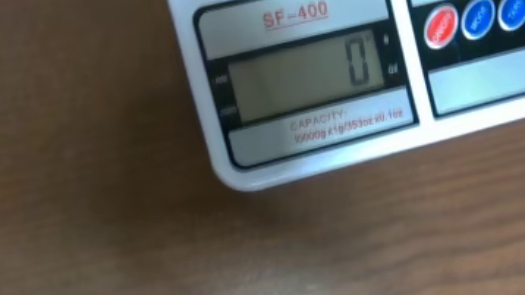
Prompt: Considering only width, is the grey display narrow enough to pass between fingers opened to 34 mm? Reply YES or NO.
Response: YES

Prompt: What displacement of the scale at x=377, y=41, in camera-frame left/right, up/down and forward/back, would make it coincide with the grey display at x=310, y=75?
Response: Left 23 mm, down 12 mm, back 2 mm

